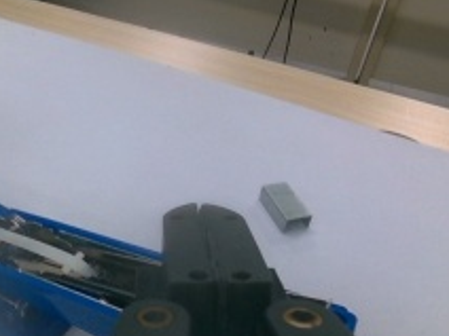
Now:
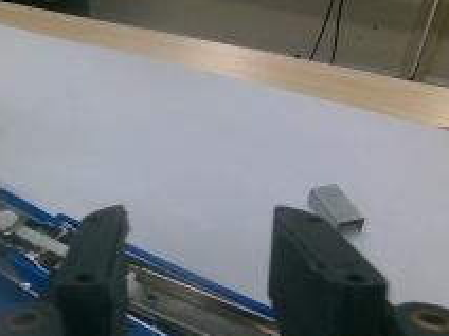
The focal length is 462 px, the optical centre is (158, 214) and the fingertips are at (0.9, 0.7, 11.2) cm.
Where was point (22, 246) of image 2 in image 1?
out of view
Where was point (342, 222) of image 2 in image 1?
[290, 220]
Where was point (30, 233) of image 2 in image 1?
out of view
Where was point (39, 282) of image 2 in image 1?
out of view
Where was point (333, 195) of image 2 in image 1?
[283, 193]
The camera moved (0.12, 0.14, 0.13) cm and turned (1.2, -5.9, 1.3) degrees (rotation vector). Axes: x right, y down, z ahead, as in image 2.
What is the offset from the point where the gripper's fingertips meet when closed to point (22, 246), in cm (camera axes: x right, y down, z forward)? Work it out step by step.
Same point in image 1: out of view, so can't triangulate
Depth by eye: about 14.9 cm
Right of the camera = (x - centre x) * depth / focal length = (22 - 158) * 14.9 / 462 = -4.4 cm
Down from the camera = (y - centre y) * depth / focal length = (246 - 214) * 14.9 / 462 = 1.0 cm
From the fingertips = (right, down, depth) - fingertips = (-4.4, 1.0, 14.9) - (0.9, 0.7, 11.2) = (-5.3, 0.3, 3.7) cm
Would closing now pinch that exact spot? no
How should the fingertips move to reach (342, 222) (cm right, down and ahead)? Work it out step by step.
Same point in image 1: (290, 220)
Lens distortion: small
Corrected for the turn = (290, 220) rotated by (-1.2, 5.9, -1.3) degrees = (343, 226)
Disparity in y = 226 - 222 = 4 px, too small to triangulate
Depth by eye: about 18.7 cm
Right of the camera = (x - centre x) * depth / focal length = (342 - 158) * 18.7 / 462 = 7.4 cm
Down from the camera = (y - centre y) * depth / focal length = (222 - 214) * 18.7 / 462 = 0.3 cm
From the fingertips = (right, down, depth) - fingertips = (7.4, 0.3, 18.7) - (0.9, 0.7, 11.2) = (6.5, -0.4, 7.5) cm
Would closing now pinch that exact spot? no
